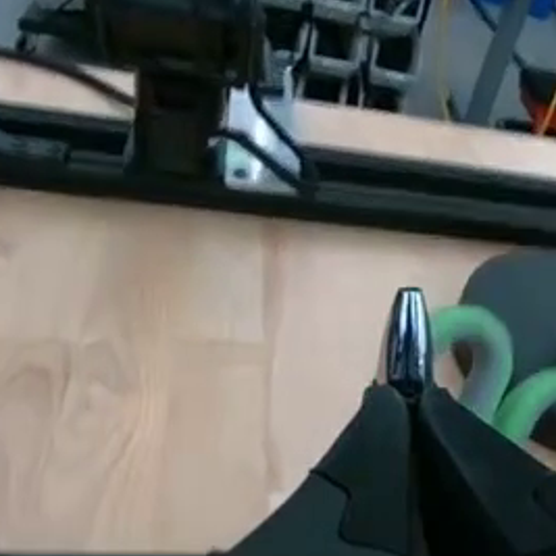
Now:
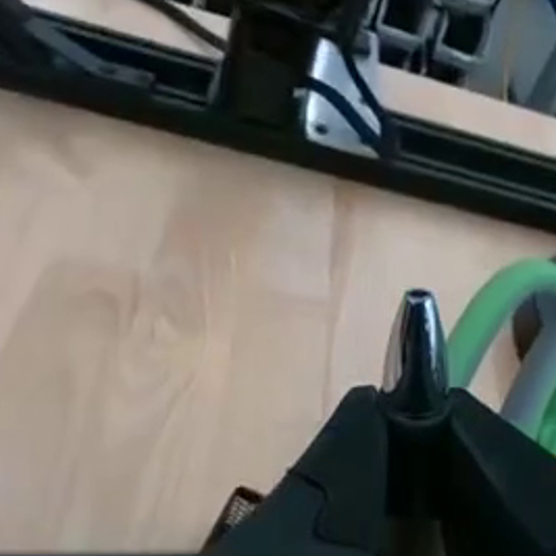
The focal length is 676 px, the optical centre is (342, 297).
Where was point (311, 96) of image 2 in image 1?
[226, 143]
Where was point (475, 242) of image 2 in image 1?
[409, 261]
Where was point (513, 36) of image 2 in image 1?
[444, 50]
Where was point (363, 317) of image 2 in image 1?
[300, 353]
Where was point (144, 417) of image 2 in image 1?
[84, 487]
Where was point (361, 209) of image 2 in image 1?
[292, 245]
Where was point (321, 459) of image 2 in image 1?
on the gripper
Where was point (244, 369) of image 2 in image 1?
[183, 423]
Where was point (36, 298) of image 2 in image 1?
out of view
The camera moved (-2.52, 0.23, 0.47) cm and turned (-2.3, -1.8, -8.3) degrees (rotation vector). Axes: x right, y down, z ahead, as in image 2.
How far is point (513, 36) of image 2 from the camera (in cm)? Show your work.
Match in image 1: (444, 50)
Lens distortion: small
Without the rotation = (444, 50) rotated by (2.3, 1.8, 8.3) degrees = (505, 37)
Parallax in x = 505 - 513 = -8 px, too small to triangulate
Depth: about 272.0 cm
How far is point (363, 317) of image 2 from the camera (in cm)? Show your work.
Match in image 1: (300, 353)
Lens distortion: small
Without the rotation = (300, 353) rotated by (2.3, 1.8, 8.3) degrees = (316, 321)
Parallax in x = 316 - 363 = -47 px
Pixels from centre = 316 - 342 = -26 px
Depth = (focal length * move right - pixels from centre * move ahead) / parallax = (676 * (-2.52) - (-26) * 0.47) / (-47) = (-1703.52 - (-12.22)) / (-47) = -1691.3 / (-47) = 36.0 cm
